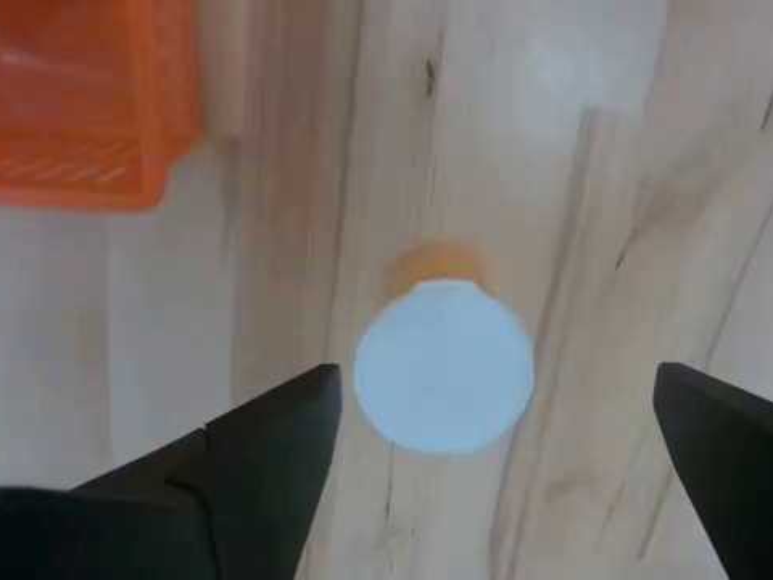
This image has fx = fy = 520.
[request] Versus the white cap @ x=445, y=352, is the orange basket @ x=66, y=102 further right or further left in the image?
(1) right (2) left
[reply] 2
[request] Please state whether the white cap @ x=445, y=352 is down or up from the orange basket @ x=66, y=102 in the image frame.
(1) down (2) up
[reply] 1
